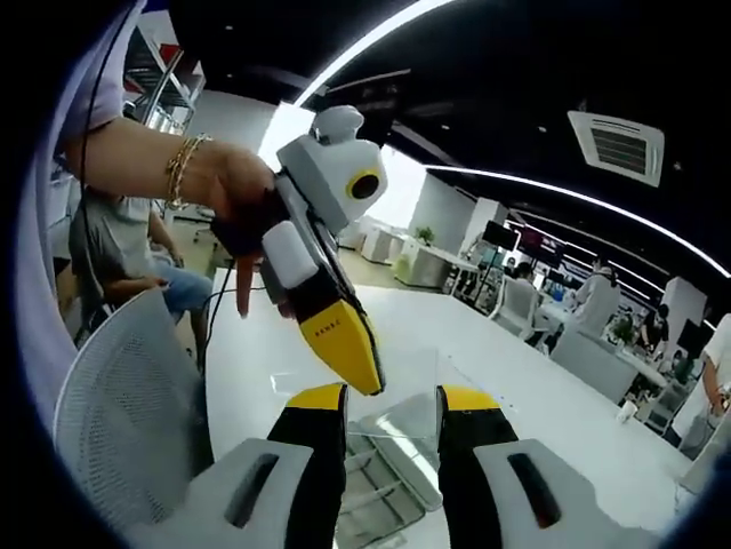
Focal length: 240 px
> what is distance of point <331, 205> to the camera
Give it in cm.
16.8 cm.
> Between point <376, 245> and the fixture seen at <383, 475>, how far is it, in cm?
490.9 cm.
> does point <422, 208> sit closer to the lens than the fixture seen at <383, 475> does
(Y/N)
N.
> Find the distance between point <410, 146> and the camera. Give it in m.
4.615 m.
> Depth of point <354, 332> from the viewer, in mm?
112 mm.
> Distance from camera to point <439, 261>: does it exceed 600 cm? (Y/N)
N.
